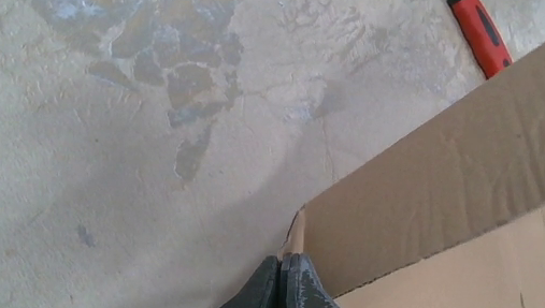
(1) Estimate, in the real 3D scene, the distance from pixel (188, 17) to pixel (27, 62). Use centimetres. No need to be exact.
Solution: 9
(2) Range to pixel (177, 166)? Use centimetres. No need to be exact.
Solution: 24
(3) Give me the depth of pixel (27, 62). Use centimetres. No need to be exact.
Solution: 21
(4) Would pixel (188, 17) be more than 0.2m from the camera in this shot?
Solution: yep
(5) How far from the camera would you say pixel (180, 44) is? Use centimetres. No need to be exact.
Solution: 26
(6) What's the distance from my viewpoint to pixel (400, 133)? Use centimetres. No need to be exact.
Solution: 33
